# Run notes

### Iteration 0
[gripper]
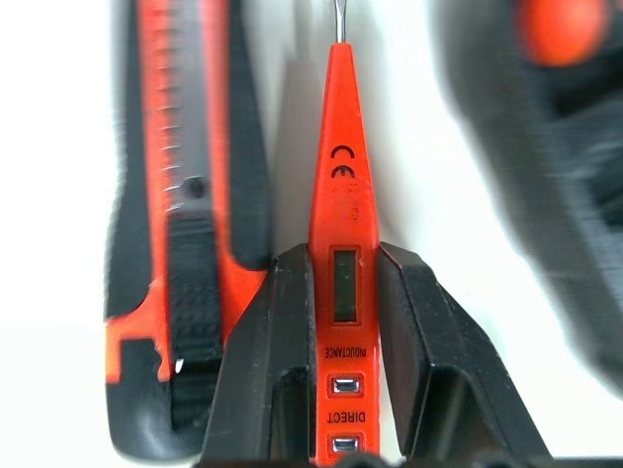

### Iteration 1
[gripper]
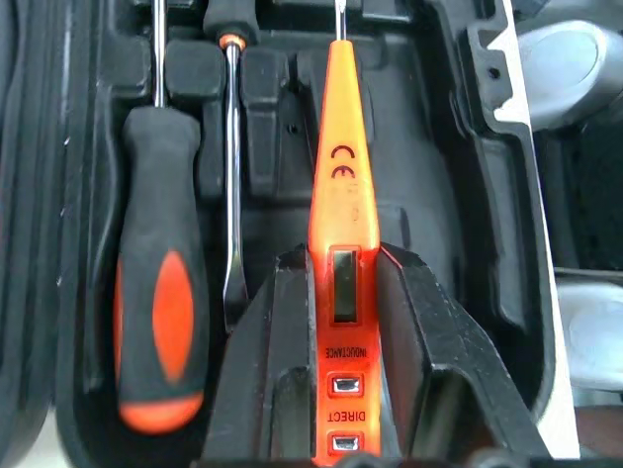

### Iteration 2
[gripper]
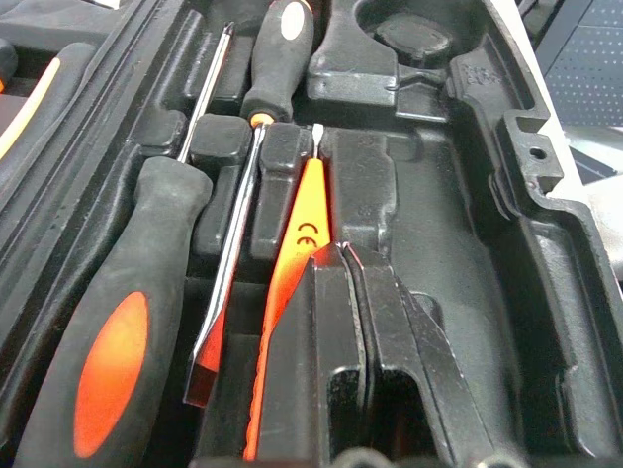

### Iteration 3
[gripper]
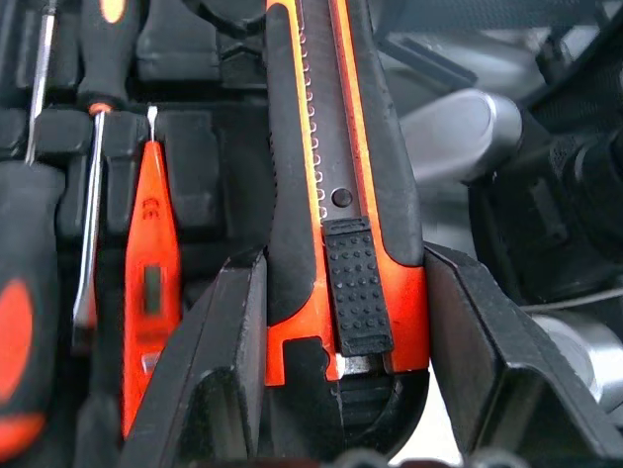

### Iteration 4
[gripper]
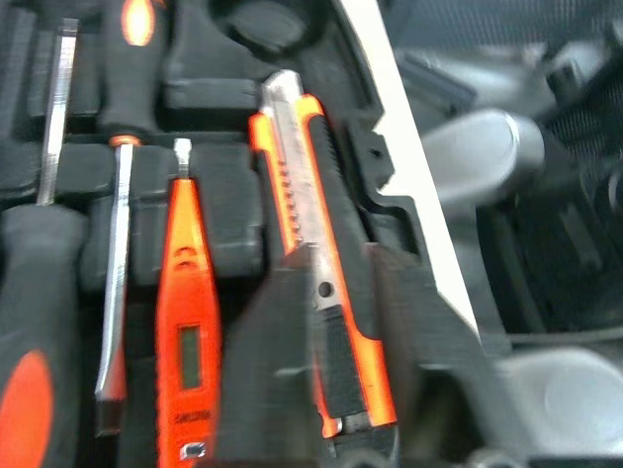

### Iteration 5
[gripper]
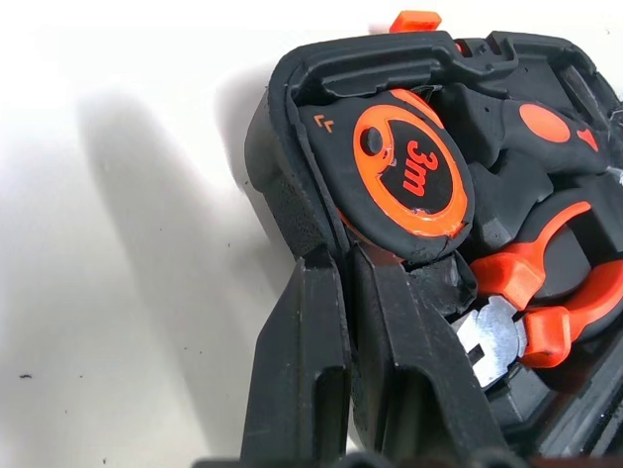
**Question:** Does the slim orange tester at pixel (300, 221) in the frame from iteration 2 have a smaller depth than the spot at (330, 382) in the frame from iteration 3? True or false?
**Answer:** False.

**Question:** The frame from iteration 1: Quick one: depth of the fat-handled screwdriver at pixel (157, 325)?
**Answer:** Approx. 102 millimeters.

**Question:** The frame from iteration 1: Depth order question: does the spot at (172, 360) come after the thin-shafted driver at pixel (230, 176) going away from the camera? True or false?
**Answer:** False.

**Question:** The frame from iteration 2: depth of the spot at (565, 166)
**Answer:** Approx. 152 millimeters.

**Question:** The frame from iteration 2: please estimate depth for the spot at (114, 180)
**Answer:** Approx. 112 millimeters.

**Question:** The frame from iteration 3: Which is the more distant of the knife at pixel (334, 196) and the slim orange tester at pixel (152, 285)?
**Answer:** The slim orange tester.

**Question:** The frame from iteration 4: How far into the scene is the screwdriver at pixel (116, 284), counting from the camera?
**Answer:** Approx. 116 millimeters.

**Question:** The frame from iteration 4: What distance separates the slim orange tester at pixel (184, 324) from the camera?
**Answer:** Approx. 112 millimeters.

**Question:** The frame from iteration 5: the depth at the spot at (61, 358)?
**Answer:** Approx. 96 millimeters.

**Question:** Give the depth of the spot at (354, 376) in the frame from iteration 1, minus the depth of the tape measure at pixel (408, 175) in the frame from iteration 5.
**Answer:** -24 millimeters.

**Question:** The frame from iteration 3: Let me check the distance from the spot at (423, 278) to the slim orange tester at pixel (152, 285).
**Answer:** Approx. 87 millimeters.

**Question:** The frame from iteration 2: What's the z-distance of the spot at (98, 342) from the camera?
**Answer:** Approx. 83 millimeters.

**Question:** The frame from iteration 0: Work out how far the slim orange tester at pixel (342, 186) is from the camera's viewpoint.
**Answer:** Approx. 92 millimeters.

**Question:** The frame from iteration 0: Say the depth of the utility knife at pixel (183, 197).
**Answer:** Approx. 88 millimeters.

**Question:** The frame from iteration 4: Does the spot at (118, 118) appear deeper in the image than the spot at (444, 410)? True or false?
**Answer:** True.

